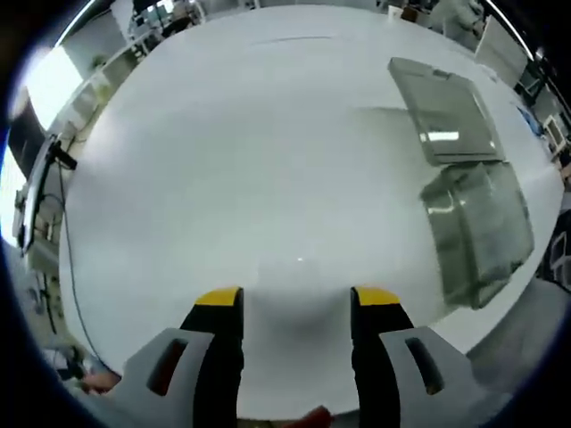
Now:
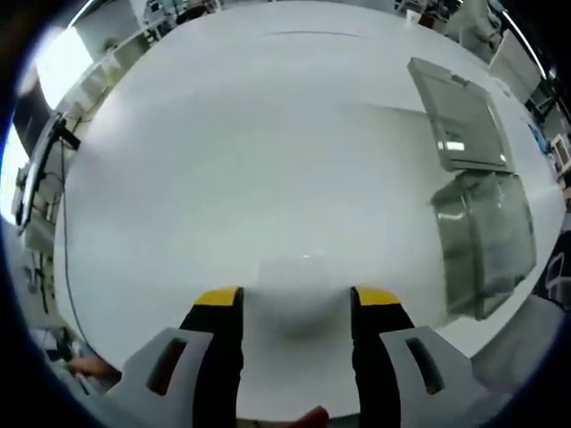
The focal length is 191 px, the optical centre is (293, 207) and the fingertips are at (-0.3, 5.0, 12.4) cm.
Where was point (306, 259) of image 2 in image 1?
[301, 262]
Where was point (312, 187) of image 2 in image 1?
[303, 193]
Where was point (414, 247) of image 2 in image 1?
[406, 243]
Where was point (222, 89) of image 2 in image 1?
[213, 102]
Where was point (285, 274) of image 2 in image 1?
[282, 277]
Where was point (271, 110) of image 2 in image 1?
[261, 119]
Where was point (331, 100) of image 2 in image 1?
[318, 106]
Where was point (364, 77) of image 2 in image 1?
[348, 80]
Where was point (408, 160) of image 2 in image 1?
[394, 158]
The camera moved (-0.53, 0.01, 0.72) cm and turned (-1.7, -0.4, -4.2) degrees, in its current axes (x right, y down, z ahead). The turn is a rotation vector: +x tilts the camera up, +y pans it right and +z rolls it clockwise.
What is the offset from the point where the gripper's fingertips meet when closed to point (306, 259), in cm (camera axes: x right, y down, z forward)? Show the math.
Match in image 1: (301, 262)
Lens distortion: small
Corrected for the turn = (301, 262) rotated by (1.7, 0.4, 4.2) degrees = (298, 256)
Shift in x = 298 - 306 = -8 px, too small to triangulate
Depth ~ 13.0 cm
Right of the camera ~ 0.9 cm
Down from the camera ~ 3.7 cm
From the fingertips = (right, down, depth) - fingertips = (0.9, 3.7, 13.0) - (-0.3, 5.0, 12.4) = (1.2, -1.3, 0.6) cm
If I closed now, would that point be between the fingertips? maybe
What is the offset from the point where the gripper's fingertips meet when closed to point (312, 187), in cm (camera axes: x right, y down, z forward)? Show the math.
Match in image 1: (303, 193)
Lens distortion: small
Corrected for the turn = (303, 193) rotated by (1.7, 0.4, 4.2) degrees = (306, 188)
Shift in x = 306 - 312 = -6 px, too small to triangulate
Depth ~ 14.8 cm
Right of the camera = (x - centre x) * depth / focal length = (312 - 293) * 14.8 / 191 = 1.5 cm
Down from the camera = (y - centre y) * depth / focal length = (187 - 207) * 14.8 / 191 = -1.5 cm
From the fingertips = (right, down, depth) - fingertips = (1.5, -1.5, 14.8) - (-0.3, 5.0, 12.4) = (1.8, -6.5, 2.4) cm
If I closed now, would that point be between the fingertips? no
